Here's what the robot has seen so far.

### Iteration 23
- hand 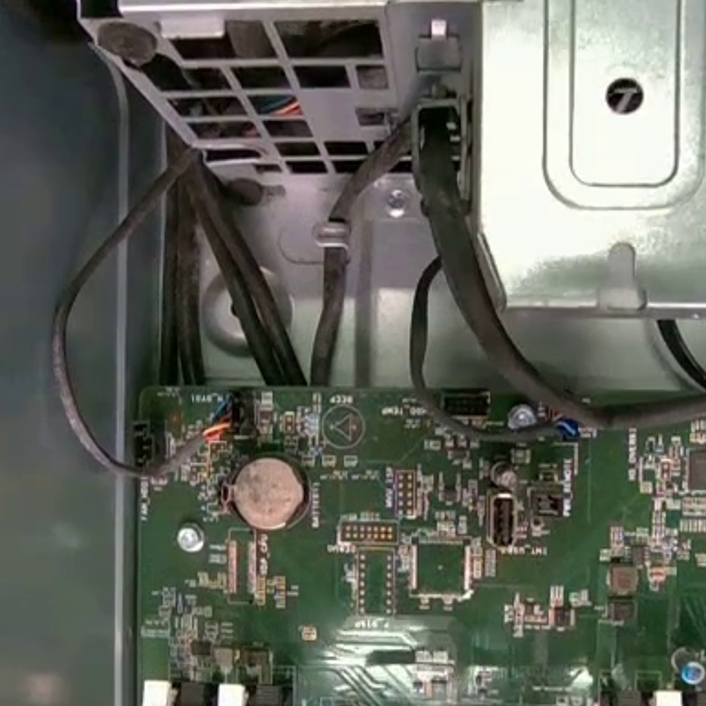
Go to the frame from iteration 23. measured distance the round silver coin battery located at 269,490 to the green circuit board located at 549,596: 0.084 m

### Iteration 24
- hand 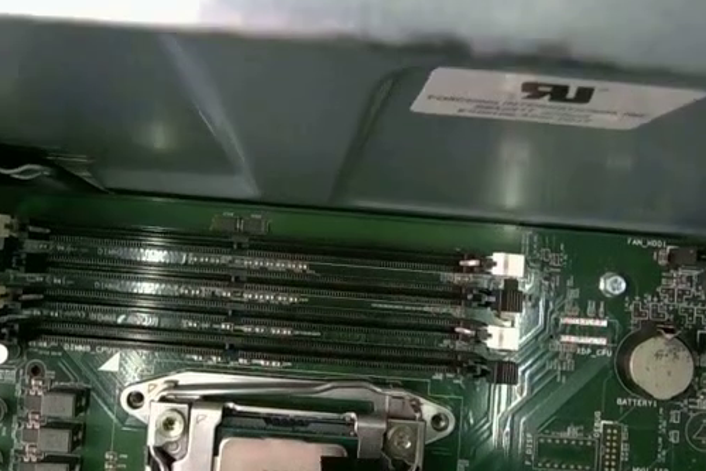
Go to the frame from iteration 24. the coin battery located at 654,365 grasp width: 0.023 m
